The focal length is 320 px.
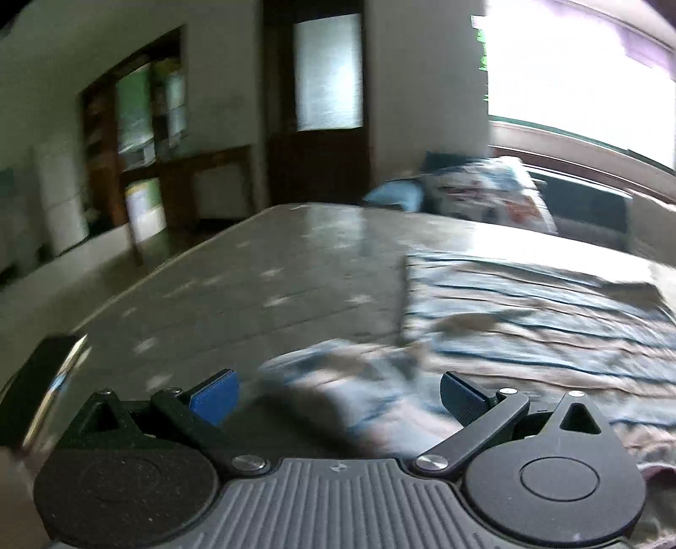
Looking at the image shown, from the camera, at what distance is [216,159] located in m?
1.88

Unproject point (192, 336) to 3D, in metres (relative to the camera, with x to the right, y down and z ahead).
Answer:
(-0.142, 0.039, 0.273)

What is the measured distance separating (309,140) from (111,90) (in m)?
2.96

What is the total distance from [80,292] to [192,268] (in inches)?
94.10

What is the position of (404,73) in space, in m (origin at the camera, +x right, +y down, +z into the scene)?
(0.395, -1.387, 1.575)

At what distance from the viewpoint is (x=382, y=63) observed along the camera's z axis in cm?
157.5

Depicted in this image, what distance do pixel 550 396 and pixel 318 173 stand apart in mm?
2306

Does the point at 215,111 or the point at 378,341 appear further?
the point at 215,111

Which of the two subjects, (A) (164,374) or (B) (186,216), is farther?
(B) (186,216)

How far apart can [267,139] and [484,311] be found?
90.63 inches

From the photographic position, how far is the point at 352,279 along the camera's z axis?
0.37m

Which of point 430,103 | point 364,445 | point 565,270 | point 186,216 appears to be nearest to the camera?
point 364,445

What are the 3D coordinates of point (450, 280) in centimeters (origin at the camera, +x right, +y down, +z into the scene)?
(12.5, -1.7, 34.4)

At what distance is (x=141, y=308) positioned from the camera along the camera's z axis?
32.0 centimetres

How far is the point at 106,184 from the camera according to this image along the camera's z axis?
300.1cm

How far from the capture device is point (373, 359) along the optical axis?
211 millimetres

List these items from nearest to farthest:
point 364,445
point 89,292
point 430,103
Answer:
point 364,445, point 430,103, point 89,292

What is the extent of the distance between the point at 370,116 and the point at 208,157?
3.615 ft

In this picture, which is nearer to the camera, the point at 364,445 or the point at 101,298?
the point at 364,445

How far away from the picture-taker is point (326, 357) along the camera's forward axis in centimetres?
21.1

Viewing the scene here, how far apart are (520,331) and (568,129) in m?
2.67

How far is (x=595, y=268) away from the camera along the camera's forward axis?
39.0cm

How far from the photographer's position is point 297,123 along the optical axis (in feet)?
7.27
